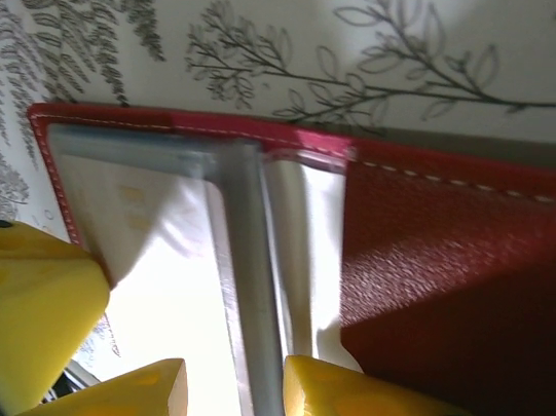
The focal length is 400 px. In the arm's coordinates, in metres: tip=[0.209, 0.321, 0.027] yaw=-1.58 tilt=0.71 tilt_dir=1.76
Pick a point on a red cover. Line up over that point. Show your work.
Red cover: at (450, 264)
Going straight down, the gripper lands at: (247, 363)
Gap right in the image ≈ 0.033 m
Gap up in the image ≈ 0.042 m
Image right, in the arm's axes = (cos(yaw), sin(yaw)) = (cos(-1.58), sin(-1.58)) = (-0.009, -1.000)
Image up, in the arm's axes = (-sin(yaw), cos(yaw)) = (1.000, -0.009)
Move = gap right × image right + gap up × image up = 0.033 × (-0.009, -1.000) + 0.042 × (1.000, -0.009) = (0.042, -0.033) m
Target = tip + move = (0.209, 0.321) + (0.042, -0.033) = (0.251, 0.288) m
Length of the move = √(0.042² + (-0.033)²) = 0.053 m
Already lined up (within 0.02 m)? 0.053 ≥ 0.02, so no
